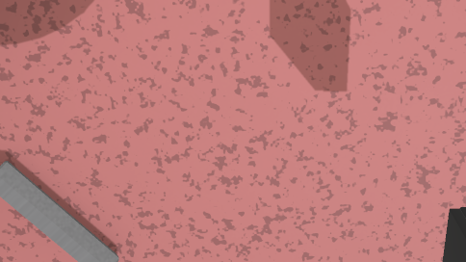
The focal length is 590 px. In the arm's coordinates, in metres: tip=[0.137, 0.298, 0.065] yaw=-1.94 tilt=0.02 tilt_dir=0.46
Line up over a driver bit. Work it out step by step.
Driver bit: pixel (52, 220)
Spot straight below the gripper: (206, 135)
Error right in the picture ≈ -0.037 m
Error up in the picture ≈ -0.021 m
Picture right, in the arm's axes = (cos(yaw), sin(yaw)) = (cos(-1.94), sin(-1.94)) = (-0.361, -0.933)
Picture up, in the arm's axes = (-sin(yaw), cos(yaw)) = (0.933, -0.361)
Move = error right * picture right + error up * picture up = -0.037 * (-0.361, -0.933) + (-0.021) * (0.933, -0.361) = (-0.006, 0.042) m
Goal = tip + move = (0.137, 0.298) + (-0.006, 0.042) = (0.131, 0.340) m
Length of the move = sqrt((-0.006)^2 + 0.042^2) = 0.042 m
Lined up before the move (within 0.02 m)? 0.042 >= 0.02, so no
